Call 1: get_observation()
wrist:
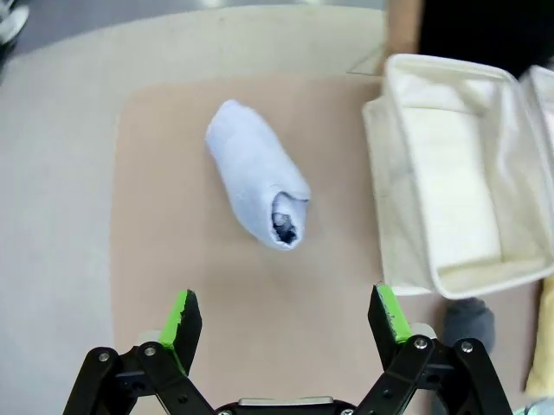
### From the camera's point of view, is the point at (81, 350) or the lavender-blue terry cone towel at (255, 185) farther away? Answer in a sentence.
For the lavender-blue terry cone towel at (255, 185) versus the point at (81, 350), the deeper object is the point at (81, 350).

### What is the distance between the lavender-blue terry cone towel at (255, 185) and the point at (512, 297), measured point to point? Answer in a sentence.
The lavender-blue terry cone towel at (255, 185) and the point at (512, 297) sit about 17.8 inches from each other.

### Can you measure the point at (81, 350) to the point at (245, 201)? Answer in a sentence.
A straight line from the point at (81, 350) to the point at (245, 201) would be 57.6 inches long.

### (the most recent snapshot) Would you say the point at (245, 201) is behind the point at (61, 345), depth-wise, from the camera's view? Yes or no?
no

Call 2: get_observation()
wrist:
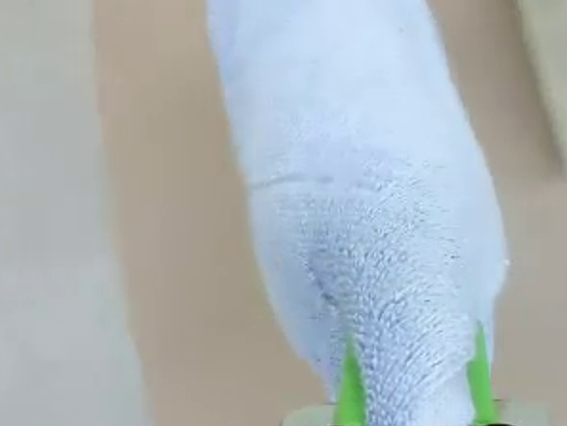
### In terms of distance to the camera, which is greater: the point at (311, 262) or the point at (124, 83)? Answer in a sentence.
Depth comparison of the point at (311, 262) and the point at (124, 83): the farther is the point at (124, 83).

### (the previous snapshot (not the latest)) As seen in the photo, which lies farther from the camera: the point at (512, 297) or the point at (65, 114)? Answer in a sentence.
Given the point at (512, 297) and the point at (65, 114), the farther one from the lens is the point at (65, 114).

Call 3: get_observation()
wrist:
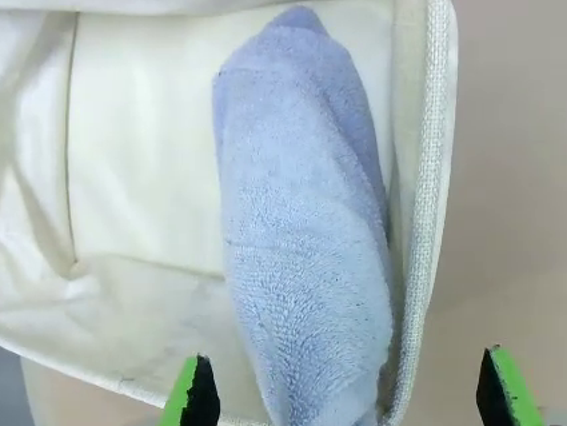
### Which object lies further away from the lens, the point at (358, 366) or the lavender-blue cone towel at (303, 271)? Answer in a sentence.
In this photo, of the point at (358, 366) and the lavender-blue cone towel at (303, 271), the more distant one is the lavender-blue cone towel at (303, 271).

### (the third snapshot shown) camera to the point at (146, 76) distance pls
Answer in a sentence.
The distance between the lens and the point at (146, 76) is 12.5 inches.

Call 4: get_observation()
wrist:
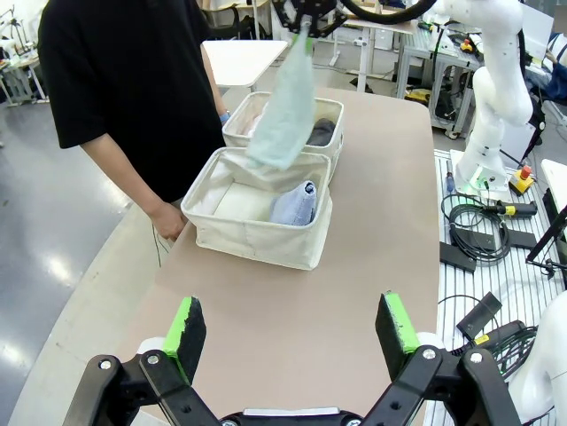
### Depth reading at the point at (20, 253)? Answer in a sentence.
The camera's distance to the point at (20, 253) comes out to 72.2 inches.

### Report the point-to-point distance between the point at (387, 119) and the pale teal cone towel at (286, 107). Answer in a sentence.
The point at (387, 119) and the pale teal cone towel at (286, 107) are 24.9 inches apart.

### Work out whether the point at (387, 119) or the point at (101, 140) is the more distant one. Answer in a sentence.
Seen from the camera, of the point at (387, 119) and the point at (101, 140) the further one is the point at (387, 119).

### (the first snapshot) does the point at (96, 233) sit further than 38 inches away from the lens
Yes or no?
yes

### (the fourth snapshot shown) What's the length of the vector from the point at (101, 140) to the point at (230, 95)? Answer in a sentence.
From the point at (101, 140) to the point at (230, 95) it is 97.7 inches.

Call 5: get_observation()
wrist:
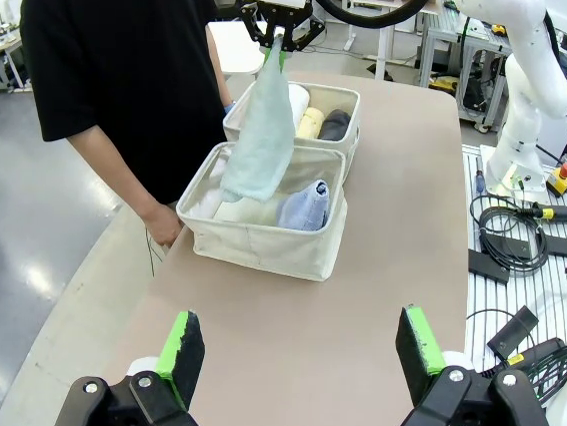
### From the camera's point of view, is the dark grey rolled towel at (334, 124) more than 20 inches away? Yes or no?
yes

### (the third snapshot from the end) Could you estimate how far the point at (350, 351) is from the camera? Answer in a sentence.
The distance from the camera to the point at (350, 351) is 5.3 inches.

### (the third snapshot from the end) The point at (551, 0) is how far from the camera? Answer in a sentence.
The distance from the camera to the point at (551, 0) is 9.6 inches.

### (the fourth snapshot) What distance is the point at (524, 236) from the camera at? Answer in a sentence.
The distance between the lens and the point at (524, 236) is 32.7 inches.

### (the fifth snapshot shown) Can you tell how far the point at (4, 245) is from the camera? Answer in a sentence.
From the look of it, the point at (4, 245) is 77.1 inches from the camera.

